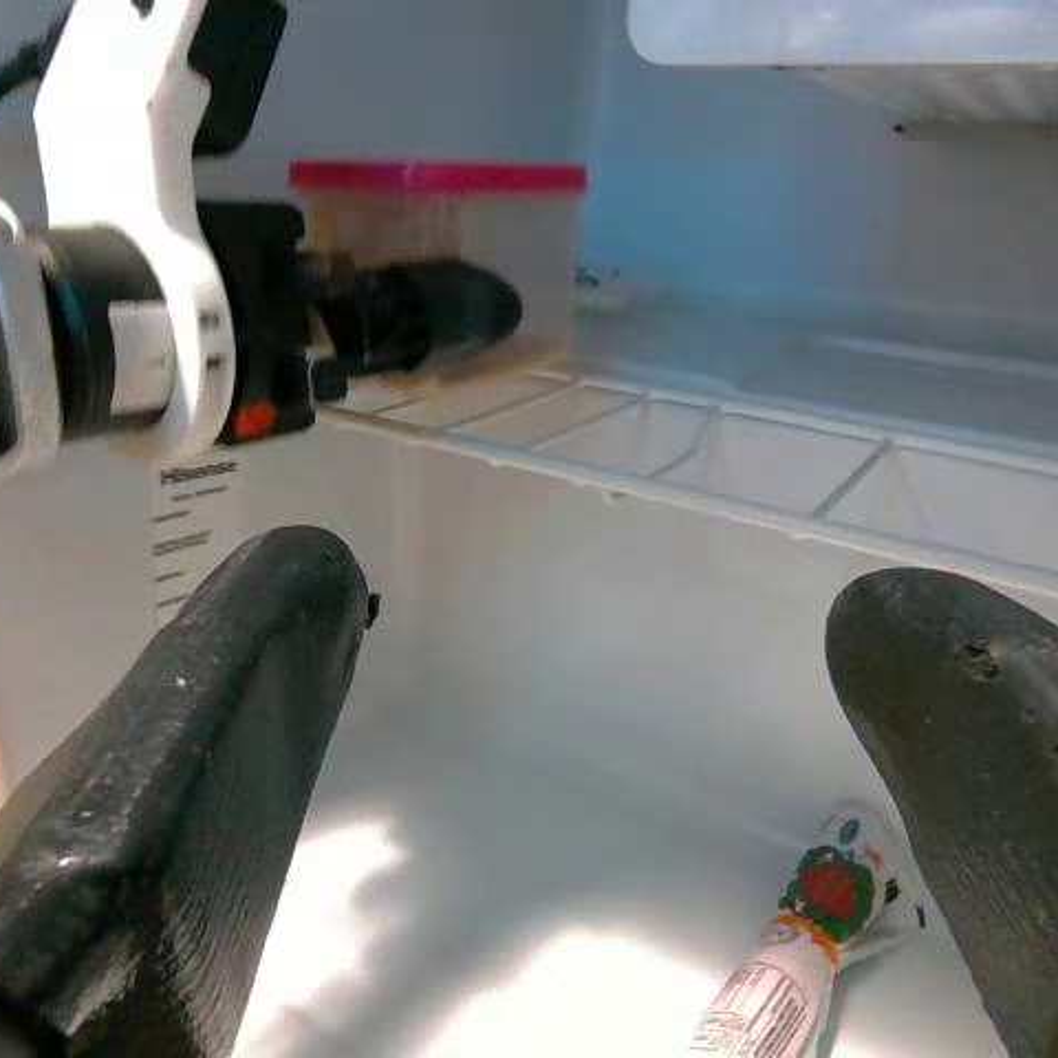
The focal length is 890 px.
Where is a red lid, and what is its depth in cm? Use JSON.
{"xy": [395, 177], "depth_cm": 24.3}
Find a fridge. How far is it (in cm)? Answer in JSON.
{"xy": [567, 776], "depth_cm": 39.7}
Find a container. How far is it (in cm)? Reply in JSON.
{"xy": [510, 219], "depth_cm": 27.4}
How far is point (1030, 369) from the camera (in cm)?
36.6
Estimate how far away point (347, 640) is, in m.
0.095
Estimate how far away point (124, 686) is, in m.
0.067
